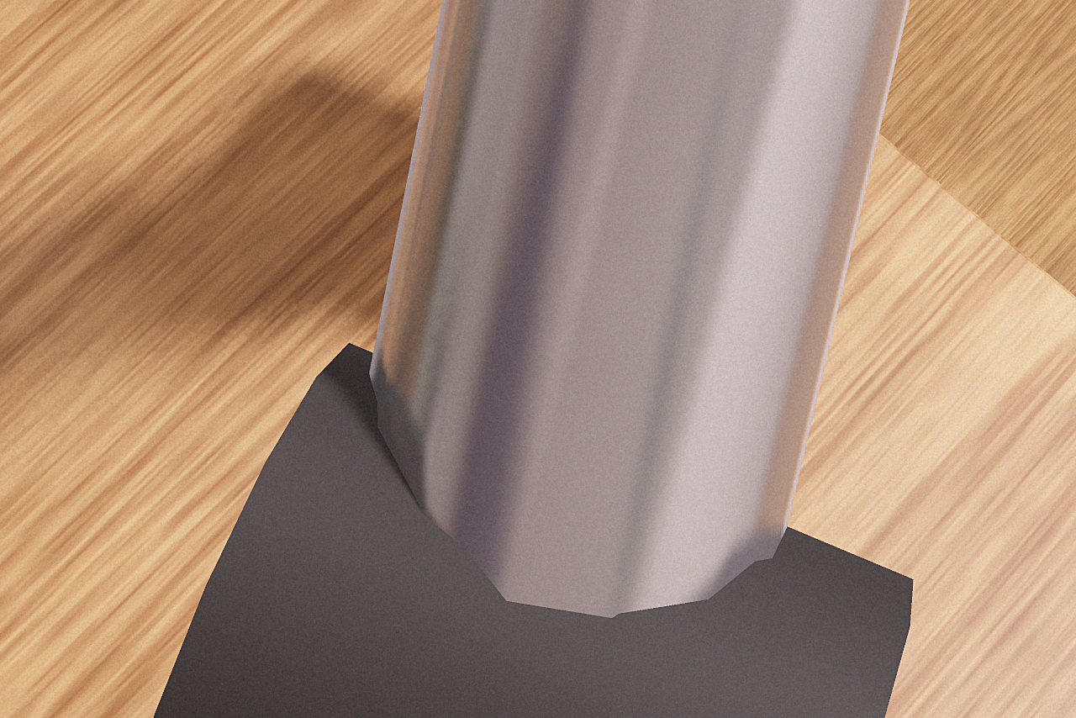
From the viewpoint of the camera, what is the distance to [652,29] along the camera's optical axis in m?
0.295

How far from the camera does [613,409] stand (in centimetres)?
30.4

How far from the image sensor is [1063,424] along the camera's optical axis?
844mm

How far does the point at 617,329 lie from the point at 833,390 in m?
0.548

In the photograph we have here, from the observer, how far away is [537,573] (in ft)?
1.012

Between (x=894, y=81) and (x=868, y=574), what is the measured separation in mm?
1525

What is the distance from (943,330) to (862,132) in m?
0.550

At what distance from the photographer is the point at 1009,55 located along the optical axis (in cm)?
183.7

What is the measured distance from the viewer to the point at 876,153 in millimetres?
874

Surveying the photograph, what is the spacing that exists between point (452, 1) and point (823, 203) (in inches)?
2.21

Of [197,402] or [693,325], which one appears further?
[197,402]

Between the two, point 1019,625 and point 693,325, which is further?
point 1019,625

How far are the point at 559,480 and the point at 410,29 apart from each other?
58.8cm

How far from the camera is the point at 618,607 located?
30.9 cm

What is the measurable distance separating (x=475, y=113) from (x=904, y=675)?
537 mm

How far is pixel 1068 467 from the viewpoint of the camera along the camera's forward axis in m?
0.839

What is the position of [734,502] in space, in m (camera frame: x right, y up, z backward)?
(0.026, -0.019, -0.313)

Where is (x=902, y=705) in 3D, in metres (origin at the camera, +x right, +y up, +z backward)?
(0.123, -0.117, -0.806)

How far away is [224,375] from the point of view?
2.711 ft

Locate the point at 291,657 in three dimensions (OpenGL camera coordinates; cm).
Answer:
(-3.2, -3.8, -30.6)

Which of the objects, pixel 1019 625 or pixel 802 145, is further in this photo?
pixel 1019 625
